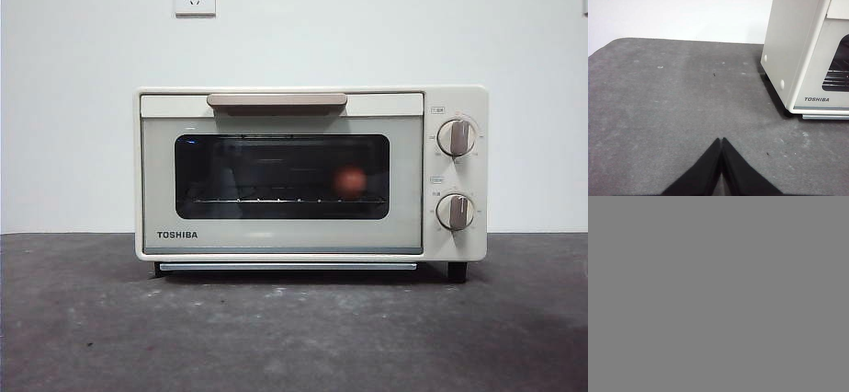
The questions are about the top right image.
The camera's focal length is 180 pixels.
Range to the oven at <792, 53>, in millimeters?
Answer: 296 millimeters
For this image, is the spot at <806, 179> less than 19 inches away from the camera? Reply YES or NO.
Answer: YES
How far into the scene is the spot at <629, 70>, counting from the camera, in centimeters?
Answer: 45.9 centimeters
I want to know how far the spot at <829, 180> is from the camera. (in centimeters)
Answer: 23.9 centimeters
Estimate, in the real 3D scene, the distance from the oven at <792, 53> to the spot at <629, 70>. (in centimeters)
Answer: 37.5 centimeters
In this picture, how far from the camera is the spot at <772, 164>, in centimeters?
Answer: 25.4 centimeters
